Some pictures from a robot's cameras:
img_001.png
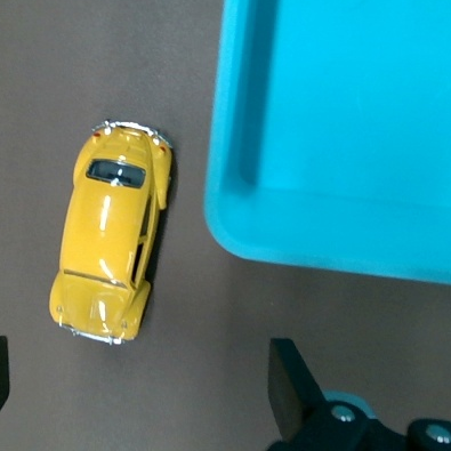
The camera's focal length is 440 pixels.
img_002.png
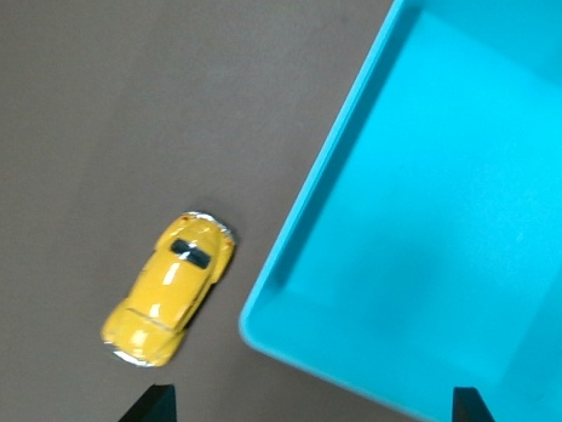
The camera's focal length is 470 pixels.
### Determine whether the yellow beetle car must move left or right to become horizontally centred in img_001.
right

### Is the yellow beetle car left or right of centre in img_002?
left

